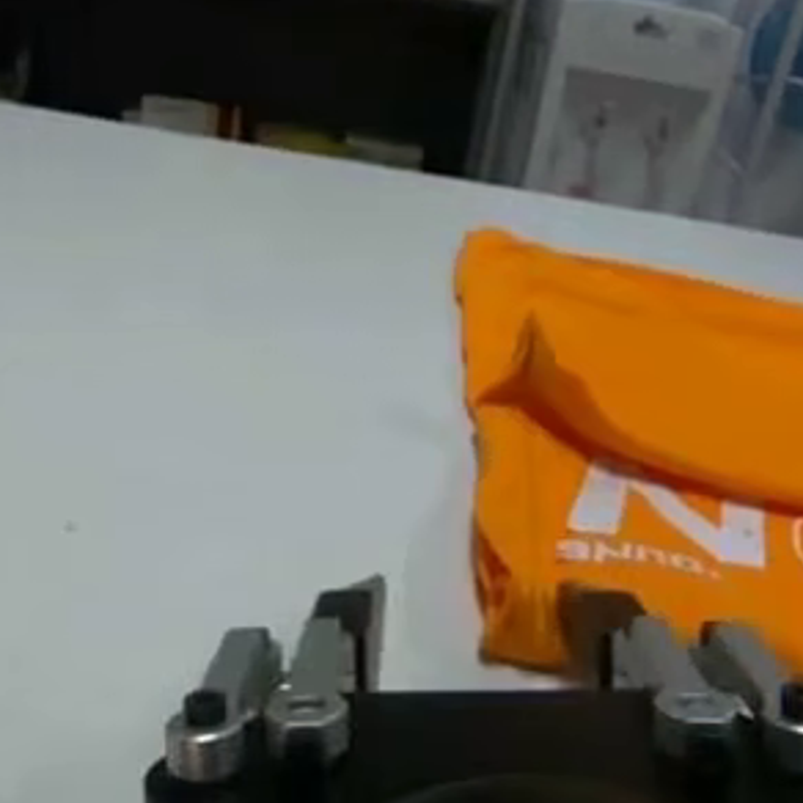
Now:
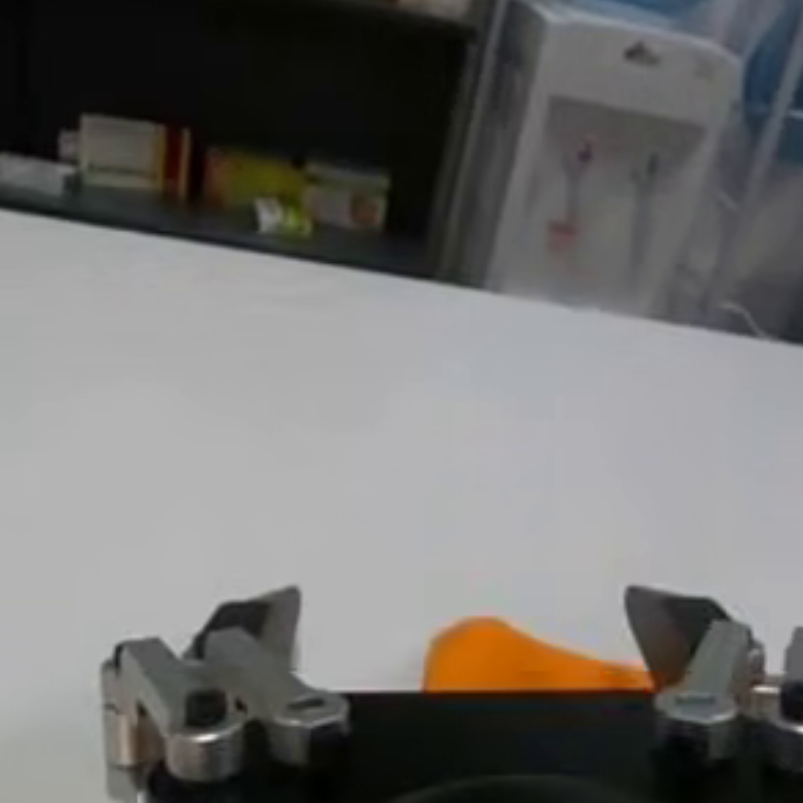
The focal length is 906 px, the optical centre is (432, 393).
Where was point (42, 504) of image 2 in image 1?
[223, 279]
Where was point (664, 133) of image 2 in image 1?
[672, 99]
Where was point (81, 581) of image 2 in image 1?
[257, 312]
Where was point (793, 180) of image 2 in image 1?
[798, 147]
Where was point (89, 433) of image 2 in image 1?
[242, 248]
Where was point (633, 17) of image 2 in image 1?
out of view
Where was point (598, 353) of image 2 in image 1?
[597, 229]
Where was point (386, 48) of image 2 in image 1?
[418, 29]
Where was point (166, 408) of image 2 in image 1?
[289, 239]
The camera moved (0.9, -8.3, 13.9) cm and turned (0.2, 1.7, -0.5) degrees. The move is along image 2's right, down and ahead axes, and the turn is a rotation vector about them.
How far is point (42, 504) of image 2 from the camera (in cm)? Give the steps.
Same point in image 1: (223, 279)
Lens distortion: small
Corrected for the turn = (223, 279) rotated by (-0.2, -1.7, 0.5) degrees = (196, 279)
Disparity in y = 279 - 504 = -225 px
Pixels from centre = 279 - 393 = -114 px
Depth = (focal length * move down - pixels from centre * move ahead) / disparity = (906 * (-8.3) - (-114) * 13.9) / (-225) = (-7519.8 - (-1584.6)) / (-225) = -5935.2 / (-225) = 26.4 cm
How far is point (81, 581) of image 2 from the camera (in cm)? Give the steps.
Same point in image 1: (257, 312)
Lens distortion: small
Corrected for the turn = (257, 312) rotated by (-0.2, -1.7, 0.5) degrees = (230, 313)
Disparity in y = 313 - 581 = -268 px
Pixels from centre = 313 - 393 = -80 px
Depth = (focal length * move down - pixels from centre * move ahead) / disparity = (906 * (-8.3) - (-80) * 13.9) / (-268) = (-7519.8 - (-1112)) / (-268) = -6407.8 / (-268) = 23.9 cm
